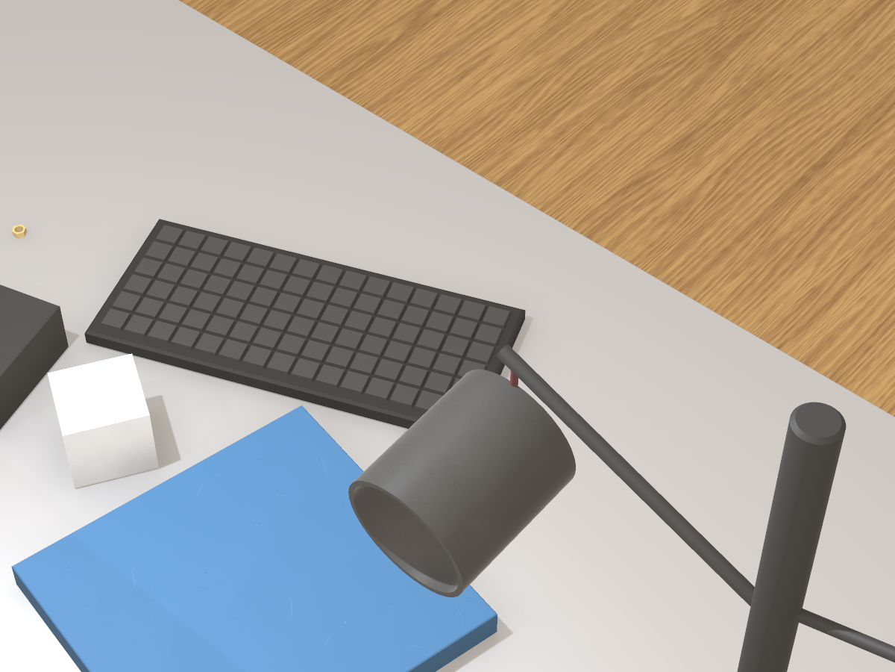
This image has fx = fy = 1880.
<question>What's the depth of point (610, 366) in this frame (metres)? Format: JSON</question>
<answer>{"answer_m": 1.39}</answer>
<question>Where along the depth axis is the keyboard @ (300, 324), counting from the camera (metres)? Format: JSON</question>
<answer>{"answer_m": 1.39}</answer>
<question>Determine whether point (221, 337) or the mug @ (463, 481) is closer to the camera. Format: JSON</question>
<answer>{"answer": "mug @ (463, 481)"}</answer>
